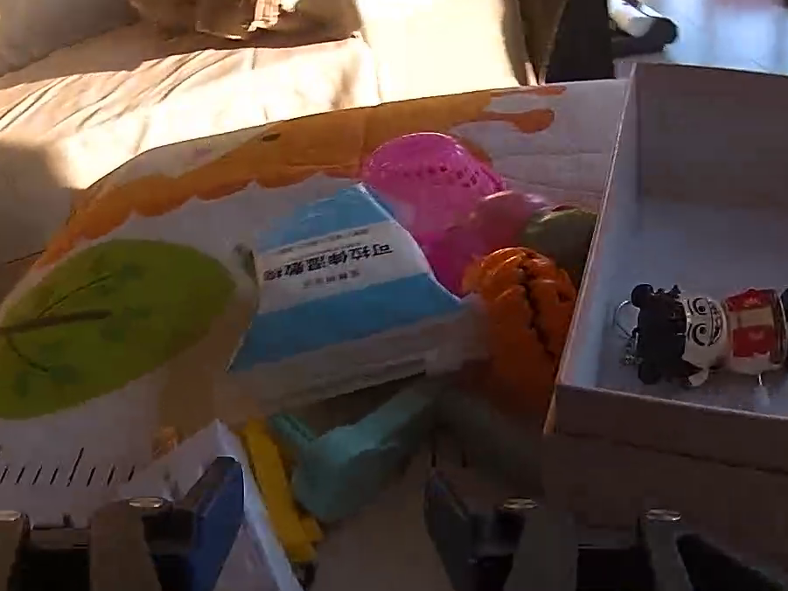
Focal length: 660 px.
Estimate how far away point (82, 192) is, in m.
0.95
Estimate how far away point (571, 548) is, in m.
0.08
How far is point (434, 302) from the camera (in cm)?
21.9
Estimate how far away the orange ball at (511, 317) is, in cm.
22.3
